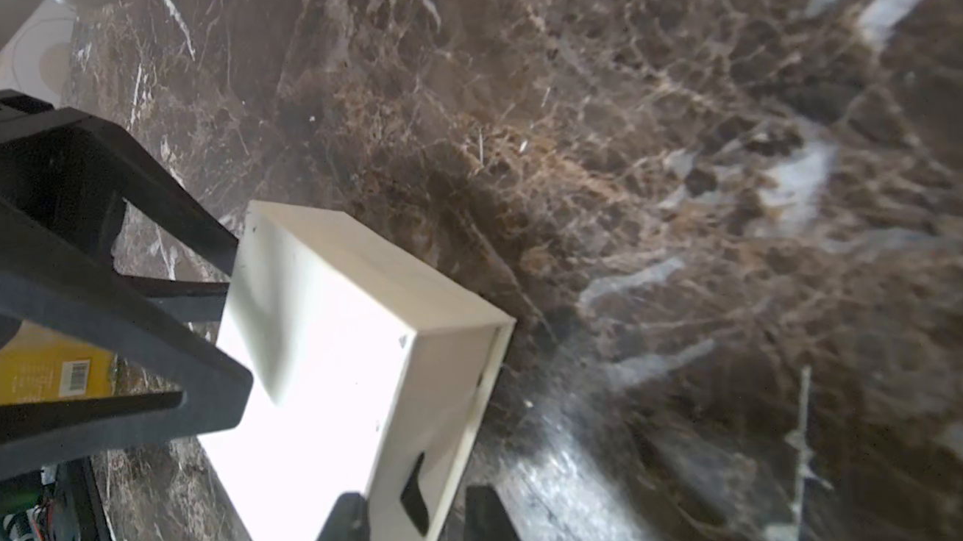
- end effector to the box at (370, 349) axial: 2.4 centimetres.
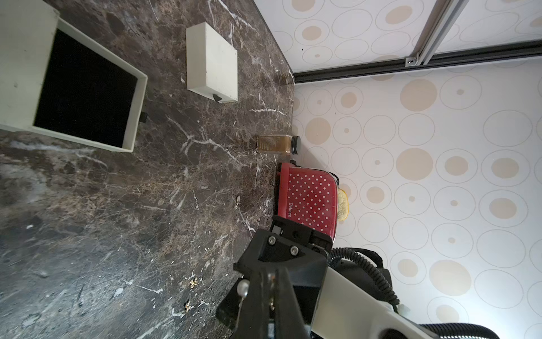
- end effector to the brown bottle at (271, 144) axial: 37.9 centimetres.
